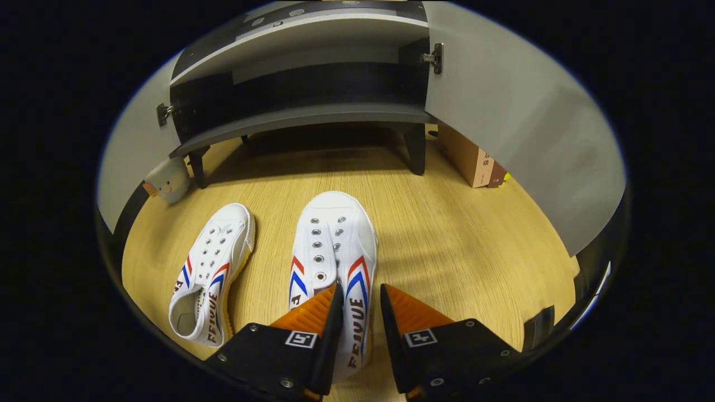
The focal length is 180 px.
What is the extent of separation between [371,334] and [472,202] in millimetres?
270

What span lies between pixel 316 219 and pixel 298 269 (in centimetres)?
6.5

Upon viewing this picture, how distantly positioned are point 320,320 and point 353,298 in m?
0.044

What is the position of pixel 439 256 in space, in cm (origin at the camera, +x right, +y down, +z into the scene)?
(10.0, 7.2, 19.6)

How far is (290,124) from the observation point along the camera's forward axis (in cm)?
20.7

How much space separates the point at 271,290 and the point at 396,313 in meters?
0.148

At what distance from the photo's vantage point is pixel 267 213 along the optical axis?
25.3cm

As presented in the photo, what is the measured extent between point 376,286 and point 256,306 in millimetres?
142

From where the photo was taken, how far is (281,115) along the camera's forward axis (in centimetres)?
21.9

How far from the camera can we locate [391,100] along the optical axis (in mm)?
273

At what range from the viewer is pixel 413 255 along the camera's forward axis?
20.0 cm

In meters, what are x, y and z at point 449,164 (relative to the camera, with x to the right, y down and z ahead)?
(0.197, -0.100, 0.344)

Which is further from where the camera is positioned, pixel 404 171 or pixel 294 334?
pixel 404 171

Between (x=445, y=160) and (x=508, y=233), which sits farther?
(x=445, y=160)

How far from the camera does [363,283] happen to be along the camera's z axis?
0.137 m

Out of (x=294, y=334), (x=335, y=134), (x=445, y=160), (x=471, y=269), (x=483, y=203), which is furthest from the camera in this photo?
(x=335, y=134)

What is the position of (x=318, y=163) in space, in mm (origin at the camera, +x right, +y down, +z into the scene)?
(-82, -98, 350)

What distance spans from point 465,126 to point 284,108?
0.298 metres

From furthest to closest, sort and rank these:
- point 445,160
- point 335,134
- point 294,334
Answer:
point 335,134 → point 445,160 → point 294,334

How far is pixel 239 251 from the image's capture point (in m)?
0.171

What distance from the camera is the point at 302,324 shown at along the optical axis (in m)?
0.080

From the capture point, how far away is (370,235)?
6.98 inches

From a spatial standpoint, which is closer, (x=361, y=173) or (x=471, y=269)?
(x=471, y=269)
